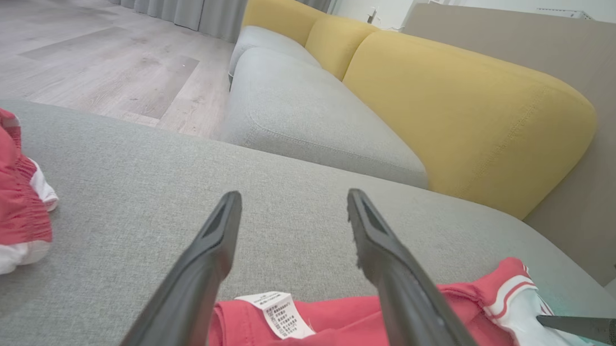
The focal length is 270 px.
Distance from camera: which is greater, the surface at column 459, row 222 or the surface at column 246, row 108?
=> The surface at column 246, row 108
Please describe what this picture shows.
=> The picture shows two dark gripper fingers above red and white fabric items on a grey upholstered surface, with a grey seat and yellow backrests behind them.
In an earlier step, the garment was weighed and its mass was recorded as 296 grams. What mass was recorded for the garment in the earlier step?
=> The recorded mass of the garment was 296 grams.
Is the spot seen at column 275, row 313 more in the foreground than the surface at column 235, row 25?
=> Yes
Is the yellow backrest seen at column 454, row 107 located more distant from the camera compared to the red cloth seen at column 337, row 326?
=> Yes
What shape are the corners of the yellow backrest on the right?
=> The corners of the yellow backrest are rounded.
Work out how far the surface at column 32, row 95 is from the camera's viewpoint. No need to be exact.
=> 943 mm
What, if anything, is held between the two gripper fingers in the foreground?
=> Nothing appears to be held between the two open gripper fingers.
